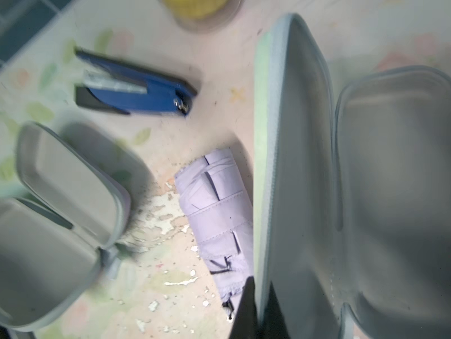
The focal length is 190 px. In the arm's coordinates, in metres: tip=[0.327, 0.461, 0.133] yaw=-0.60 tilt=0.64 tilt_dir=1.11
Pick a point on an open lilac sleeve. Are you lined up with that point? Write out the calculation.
Open lilac sleeve: at (66, 182)
Going straight down, the gripper lands at: (266, 244)
Gap right in the picture ≈ -0.245 m
Gap up in the picture ≈ 0.064 m
Picture right, in the arm's axes = (cos(yaw), sin(yaw)) = (cos(-0.60), sin(-0.60)) = (0.825, -0.565)
Picture up, in the arm's axes = (-sin(yaw), cos(yaw)) = (0.565, 0.825)
Move = gap right × picture right + gap up × picture up = -0.245 × (0.825, -0.565) + 0.064 × (0.565, 0.825) = (-0.166, 0.191) m
New position = tip + move = (0.327, 0.461) + (-0.166, 0.191) = (0.161, 0.652) m
Distance to move = √((-0.166)² + 0.191²) = 0.253 m
Lined up (within 0.02 m)? 0.253 ≥ 0.02, so no
